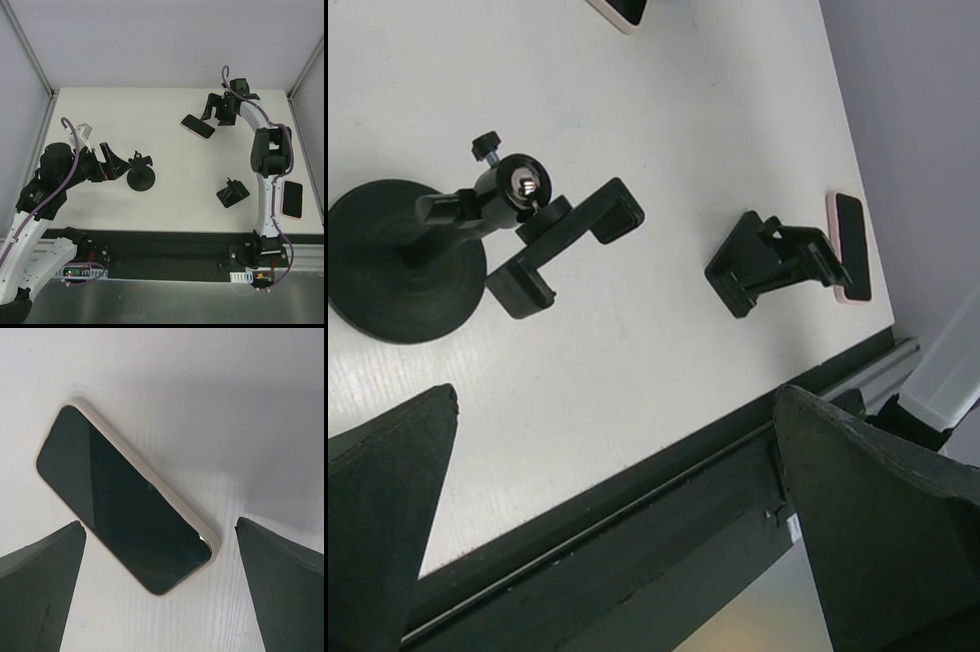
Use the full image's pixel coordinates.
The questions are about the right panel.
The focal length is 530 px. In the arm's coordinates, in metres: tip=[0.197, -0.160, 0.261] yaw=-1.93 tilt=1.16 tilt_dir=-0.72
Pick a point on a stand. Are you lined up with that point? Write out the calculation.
Stand: pixel (402, 262)
Spot straight below the gripper: (379, 405)
Error right in the image ≈ 0.005 m
Error up in the image ≈ 0.093 m
Image right, in the arm's axes = (cos(yaw), sin(yaw)) = (cos(-1.93), sin(-1.93)) = (-0.352, -0.936)
Image up, in the arm's axes = (-sin(yaw), cos(yaw)) = (0.936, -0.352)
Move = error right × image right + error up × image up = 0.005 × (-0.352, -0.936) + 0.093 × (0.936, -0.352) = (0.085, -0.037) m
Target = tip + move = (0.197, -0.160) + (0.085, -0.037) = (0.282, -0.197) m
Length of the move = √(0.085² + (-0.037)²) = 0.093 m
Lined up (within 0.02 m)? 0.093 ≥ 0.02, so no
